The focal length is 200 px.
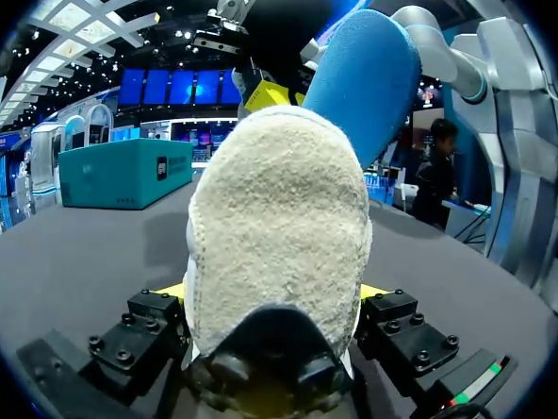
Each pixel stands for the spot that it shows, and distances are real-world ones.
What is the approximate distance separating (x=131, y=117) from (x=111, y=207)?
6.175 m

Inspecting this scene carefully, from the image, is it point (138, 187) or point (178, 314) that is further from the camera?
point (138, 187)

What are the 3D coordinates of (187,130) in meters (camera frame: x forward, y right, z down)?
(4.829, -2.557, -2.188)

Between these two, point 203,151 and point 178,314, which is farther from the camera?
point 203,151

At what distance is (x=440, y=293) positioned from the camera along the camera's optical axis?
13.8 centimetres

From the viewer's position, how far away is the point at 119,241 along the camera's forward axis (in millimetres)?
201

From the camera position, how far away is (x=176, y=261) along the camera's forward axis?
184mm

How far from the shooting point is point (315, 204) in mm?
56

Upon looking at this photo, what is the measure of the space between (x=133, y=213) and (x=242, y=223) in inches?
14.17

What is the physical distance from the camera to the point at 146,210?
32.6 centimetres

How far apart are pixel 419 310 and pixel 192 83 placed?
6.131 meters

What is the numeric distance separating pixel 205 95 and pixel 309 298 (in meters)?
5.922

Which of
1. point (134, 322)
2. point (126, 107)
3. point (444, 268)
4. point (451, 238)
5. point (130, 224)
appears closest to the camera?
point (134, 322)

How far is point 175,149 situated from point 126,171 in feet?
0.663

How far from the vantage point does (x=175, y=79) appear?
165.16 inches

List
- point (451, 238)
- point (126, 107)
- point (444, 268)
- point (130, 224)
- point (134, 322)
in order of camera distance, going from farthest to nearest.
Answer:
1. point (126, 107)
2. point (451, 238)
3. point (130, 224)
4. point (444, 268)
5. point (134, 322)

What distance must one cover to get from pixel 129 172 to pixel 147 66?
6.383 meters

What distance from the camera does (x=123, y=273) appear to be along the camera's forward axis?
0.474ft

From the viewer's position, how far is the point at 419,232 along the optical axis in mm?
312

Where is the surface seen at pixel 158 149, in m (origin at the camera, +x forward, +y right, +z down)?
(0.376, -0.270, -0.135)

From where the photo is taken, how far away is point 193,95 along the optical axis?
4519mm

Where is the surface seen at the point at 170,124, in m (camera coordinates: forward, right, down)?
(4.737, -3.125, -2.447)

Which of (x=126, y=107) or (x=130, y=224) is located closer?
(x=130, y=224)
